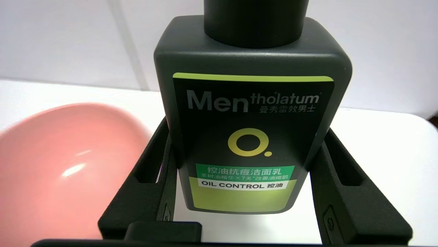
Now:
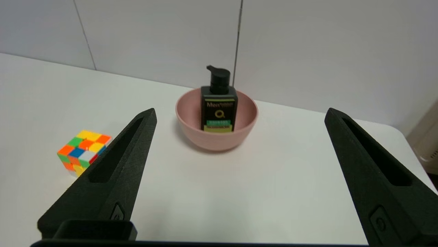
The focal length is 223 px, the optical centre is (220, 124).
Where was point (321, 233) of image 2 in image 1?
out of view
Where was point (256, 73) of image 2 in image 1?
hidden
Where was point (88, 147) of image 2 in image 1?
out of view
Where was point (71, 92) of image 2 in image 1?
out of view
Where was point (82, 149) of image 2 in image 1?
out of view
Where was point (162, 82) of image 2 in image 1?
[29, 79]
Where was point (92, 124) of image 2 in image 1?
out of view
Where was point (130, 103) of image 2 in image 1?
out of view
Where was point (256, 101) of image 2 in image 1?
hidden
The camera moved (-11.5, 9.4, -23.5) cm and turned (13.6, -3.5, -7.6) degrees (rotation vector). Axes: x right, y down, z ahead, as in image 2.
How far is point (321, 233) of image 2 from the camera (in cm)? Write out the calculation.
Match in image 1: out of view, so can't triangulate
Depth: about 31.3 cm
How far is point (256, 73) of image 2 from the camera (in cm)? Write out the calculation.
Match in image 1: hidden, so can't triangulate
Depth: about 52.2 cm
